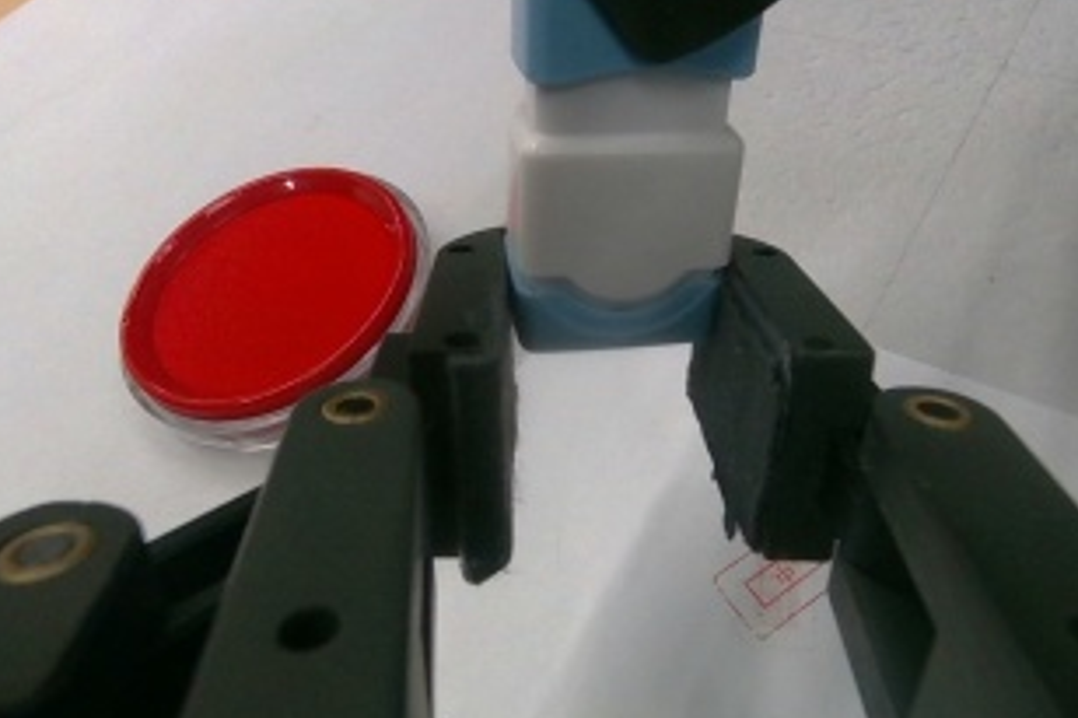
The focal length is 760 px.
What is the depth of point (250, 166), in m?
0.24
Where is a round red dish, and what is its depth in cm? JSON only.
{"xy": [271, 288], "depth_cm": 18.6}
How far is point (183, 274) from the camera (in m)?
0.20
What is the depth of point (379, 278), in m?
0.18
